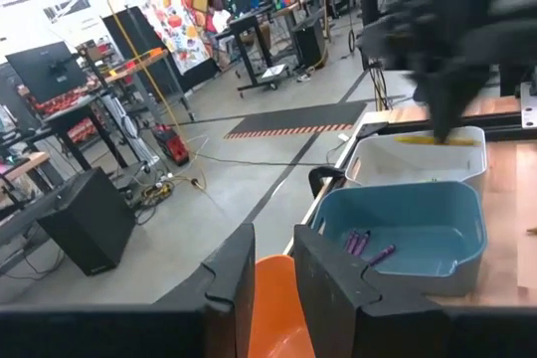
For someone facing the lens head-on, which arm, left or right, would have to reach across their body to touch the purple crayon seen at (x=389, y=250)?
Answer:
right
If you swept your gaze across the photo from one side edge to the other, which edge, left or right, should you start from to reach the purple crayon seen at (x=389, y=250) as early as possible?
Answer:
right
